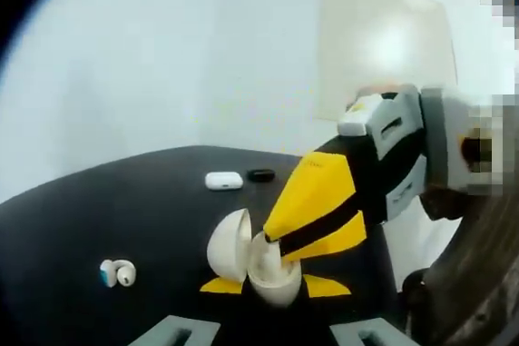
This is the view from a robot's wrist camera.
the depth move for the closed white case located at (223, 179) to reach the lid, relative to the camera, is closer
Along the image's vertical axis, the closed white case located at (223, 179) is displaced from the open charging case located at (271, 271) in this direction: up.
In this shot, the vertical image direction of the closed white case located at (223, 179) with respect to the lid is up.
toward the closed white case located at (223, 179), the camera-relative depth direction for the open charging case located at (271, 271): farther
